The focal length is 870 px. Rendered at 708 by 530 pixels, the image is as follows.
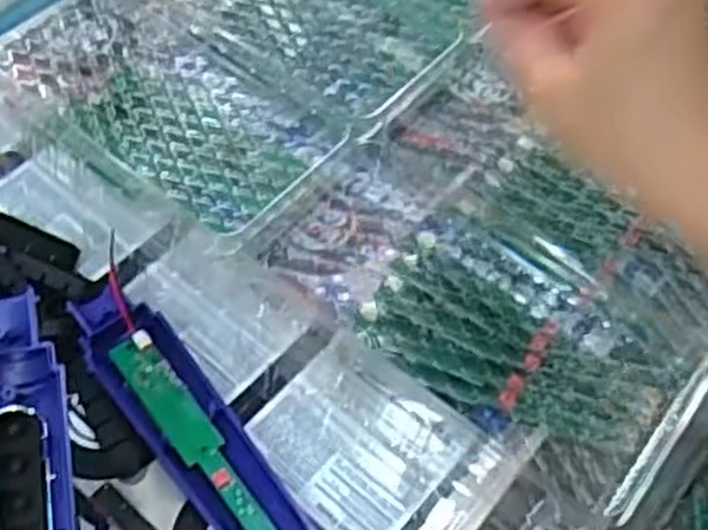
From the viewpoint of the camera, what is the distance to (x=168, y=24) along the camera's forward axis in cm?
51.4

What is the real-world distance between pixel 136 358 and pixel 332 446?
10.0 cm

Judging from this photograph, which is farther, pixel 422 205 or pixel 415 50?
pixel 415 50

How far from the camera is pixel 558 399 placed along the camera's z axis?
1.329 feet

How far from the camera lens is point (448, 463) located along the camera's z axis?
39.3cm

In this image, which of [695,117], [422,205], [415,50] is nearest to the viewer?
[695,117]

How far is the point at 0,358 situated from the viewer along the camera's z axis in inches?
12.02

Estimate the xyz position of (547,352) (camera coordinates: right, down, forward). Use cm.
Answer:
(9.4, 4.3, 42.5)

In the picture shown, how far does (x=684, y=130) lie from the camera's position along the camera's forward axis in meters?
0.303

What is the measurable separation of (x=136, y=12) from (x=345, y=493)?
0.311 m

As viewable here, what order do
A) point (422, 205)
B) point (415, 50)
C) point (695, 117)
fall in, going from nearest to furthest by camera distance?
1. point (695, 117)
2. point (422, 205)
3. point (415, 50)

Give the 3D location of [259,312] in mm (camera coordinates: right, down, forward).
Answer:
(-47, 23, 426)

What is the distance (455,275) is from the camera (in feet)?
1.444

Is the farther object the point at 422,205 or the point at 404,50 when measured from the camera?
the point at 404,50

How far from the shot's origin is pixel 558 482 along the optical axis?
0.380m

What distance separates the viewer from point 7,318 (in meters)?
0.305

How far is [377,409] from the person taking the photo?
407 mm

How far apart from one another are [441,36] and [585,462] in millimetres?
267

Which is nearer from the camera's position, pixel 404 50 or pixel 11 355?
pixel 11 355

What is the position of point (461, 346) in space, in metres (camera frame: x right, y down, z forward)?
(0.051, 0.039, 0.417)

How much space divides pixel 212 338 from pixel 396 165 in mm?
141

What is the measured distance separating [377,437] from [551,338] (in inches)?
3.96

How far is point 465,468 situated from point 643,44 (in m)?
0.195
